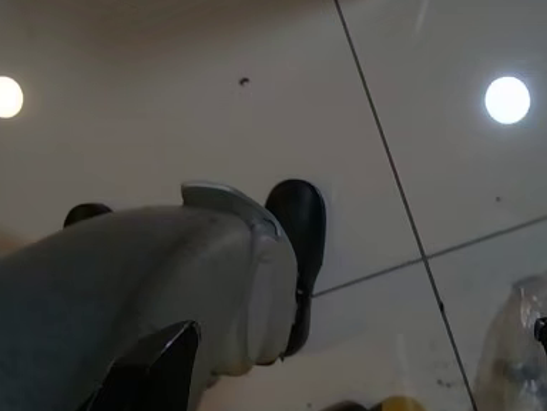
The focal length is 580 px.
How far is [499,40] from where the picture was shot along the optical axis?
58.1 centimetres

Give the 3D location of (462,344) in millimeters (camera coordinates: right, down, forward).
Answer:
(208, 153, 615)

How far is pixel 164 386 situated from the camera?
95mm

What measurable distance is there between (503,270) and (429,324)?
99 millimetres

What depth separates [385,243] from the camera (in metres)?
0.631

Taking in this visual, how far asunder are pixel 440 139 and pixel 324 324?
0.791 feet

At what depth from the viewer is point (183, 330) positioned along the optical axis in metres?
0.108

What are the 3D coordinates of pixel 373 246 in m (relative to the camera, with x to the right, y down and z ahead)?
(0.112, 0.046, 0.634)

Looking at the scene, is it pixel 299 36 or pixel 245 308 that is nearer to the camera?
pixel 245 308

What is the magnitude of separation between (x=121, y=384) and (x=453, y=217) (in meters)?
0.569

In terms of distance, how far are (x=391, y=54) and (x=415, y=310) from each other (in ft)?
0.908

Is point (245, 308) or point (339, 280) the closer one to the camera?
point (245, 308)

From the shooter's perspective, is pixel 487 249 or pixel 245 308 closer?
pixel 245 308

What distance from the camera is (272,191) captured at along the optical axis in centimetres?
65.5

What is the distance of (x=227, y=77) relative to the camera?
25.93 inches

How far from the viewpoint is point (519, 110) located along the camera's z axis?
0.585 m

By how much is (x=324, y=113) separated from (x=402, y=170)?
0.106 metres

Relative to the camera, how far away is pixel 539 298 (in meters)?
0.587

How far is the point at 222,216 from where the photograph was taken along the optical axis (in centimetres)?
27.3

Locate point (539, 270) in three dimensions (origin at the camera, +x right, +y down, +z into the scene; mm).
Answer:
(281, 68, 587)

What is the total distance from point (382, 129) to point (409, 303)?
0.633ft
